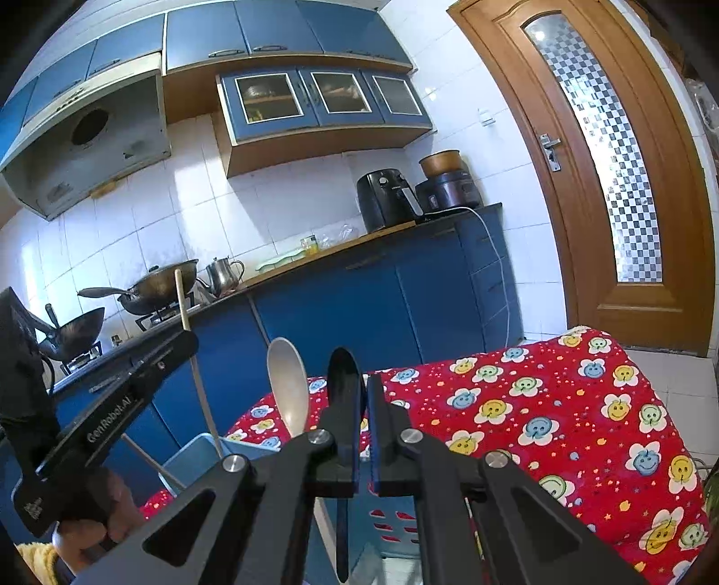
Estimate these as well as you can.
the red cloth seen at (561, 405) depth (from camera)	8.1 inches.
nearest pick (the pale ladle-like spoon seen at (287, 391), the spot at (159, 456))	The pale ladle-like spoon seen at (287, 391).
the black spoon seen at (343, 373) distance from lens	4.8 inches.
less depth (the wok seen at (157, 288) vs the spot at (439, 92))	The wok seen at (157, 288).
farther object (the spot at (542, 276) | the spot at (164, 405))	The spot at (542, 276).
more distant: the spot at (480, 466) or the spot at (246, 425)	The spot at (246, 425).
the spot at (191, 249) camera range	39.6 inches.
